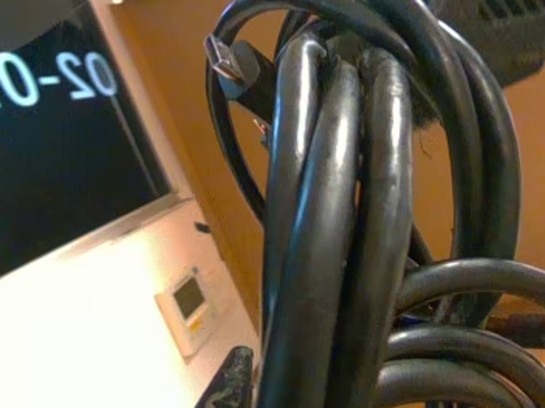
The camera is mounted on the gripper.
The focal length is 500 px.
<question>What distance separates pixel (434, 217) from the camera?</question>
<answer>89 cm</answer>
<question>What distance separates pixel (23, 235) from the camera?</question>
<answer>72 cm</answer>
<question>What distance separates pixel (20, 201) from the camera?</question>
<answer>73 cm</answer>
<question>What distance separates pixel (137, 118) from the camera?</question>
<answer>103 cm</answer>
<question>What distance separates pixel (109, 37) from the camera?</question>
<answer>100 cm</answer>
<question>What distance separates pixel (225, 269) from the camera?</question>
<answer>105 cm</answer>
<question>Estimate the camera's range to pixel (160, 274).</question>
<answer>87 cm</answer>
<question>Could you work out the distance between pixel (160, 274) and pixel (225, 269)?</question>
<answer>20 cm</answer>
